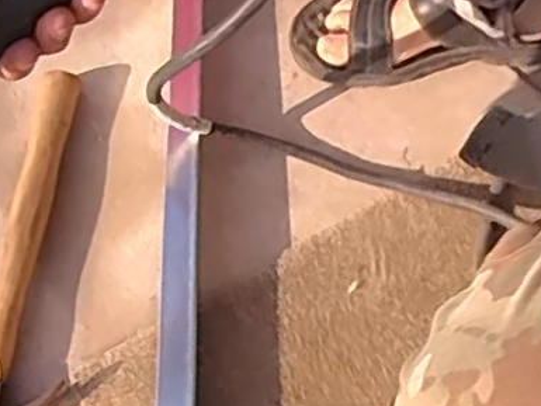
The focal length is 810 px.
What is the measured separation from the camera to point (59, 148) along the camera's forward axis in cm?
72.3

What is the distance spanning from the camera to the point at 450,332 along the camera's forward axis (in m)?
0.317

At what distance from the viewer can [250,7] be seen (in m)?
0.545

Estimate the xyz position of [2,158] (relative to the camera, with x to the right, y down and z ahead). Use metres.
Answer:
(-0.252, -0.042, 0.746)

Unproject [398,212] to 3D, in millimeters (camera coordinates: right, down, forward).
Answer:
(110, 9, 713)

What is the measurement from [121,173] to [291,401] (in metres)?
0.256

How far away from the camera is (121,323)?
0.664 meters

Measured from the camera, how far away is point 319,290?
0.677 meters

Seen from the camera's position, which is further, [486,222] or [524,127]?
[486,222]

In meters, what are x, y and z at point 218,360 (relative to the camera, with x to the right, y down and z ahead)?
(-0.042, 0.126, 0.646)

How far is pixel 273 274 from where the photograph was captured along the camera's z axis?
69.2cm

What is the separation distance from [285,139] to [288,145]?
1.9cm

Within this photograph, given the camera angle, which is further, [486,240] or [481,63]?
[481,63]

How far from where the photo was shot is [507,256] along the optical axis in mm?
353

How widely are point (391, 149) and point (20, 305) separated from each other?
0.355 meters

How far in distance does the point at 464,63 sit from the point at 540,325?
52.8 cm

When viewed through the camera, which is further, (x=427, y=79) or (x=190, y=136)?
(x=427, y=79)

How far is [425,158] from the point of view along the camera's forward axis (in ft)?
2.438

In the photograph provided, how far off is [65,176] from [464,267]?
1.165ft

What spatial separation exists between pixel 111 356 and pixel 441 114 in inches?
14.69

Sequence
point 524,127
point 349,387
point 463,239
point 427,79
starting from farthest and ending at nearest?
point 427,79 > point 463,239 > point 349,387 > point 524,127

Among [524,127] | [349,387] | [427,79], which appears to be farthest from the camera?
[427,79]

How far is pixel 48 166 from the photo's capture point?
2.330 ft
